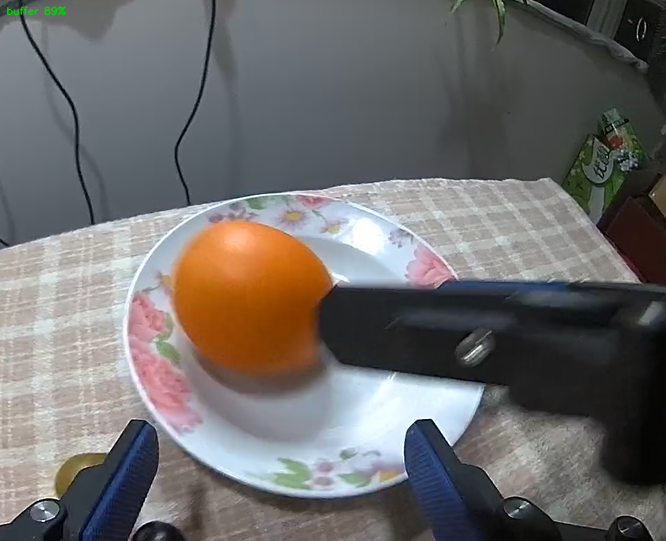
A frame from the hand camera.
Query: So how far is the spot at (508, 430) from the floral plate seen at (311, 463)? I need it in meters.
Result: My estimate is 0.122 meters.
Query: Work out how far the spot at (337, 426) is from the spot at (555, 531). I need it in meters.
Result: Somewhere around 0.129 meters.
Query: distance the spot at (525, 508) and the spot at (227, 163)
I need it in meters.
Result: Somewhere around 0.469 meters.
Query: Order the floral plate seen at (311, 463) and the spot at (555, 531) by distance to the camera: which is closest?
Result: Going with the spot at (555, 531).
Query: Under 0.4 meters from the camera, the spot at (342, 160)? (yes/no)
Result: No
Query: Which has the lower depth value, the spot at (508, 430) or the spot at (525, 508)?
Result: The spot at (525, 508) is closest.
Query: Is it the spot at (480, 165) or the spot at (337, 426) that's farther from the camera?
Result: My answer is the spot at (480, 165).
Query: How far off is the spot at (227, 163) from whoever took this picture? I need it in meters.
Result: About 0.475 meters from the camera.
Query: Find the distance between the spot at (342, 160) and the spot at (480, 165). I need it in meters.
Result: The distance is about 0.263 meters.
